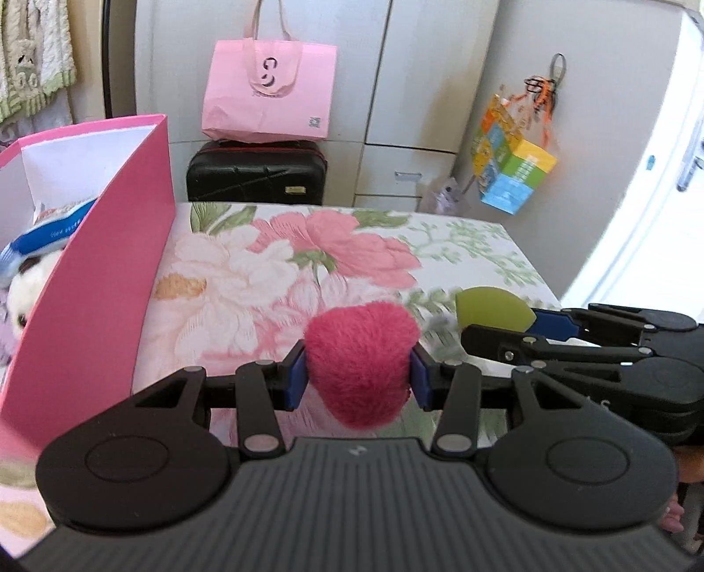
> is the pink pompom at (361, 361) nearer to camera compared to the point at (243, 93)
Yes.
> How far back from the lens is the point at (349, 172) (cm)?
101.3
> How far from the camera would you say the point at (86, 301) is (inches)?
4.7
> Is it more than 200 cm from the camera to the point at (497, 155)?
No.
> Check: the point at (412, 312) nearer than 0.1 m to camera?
No.
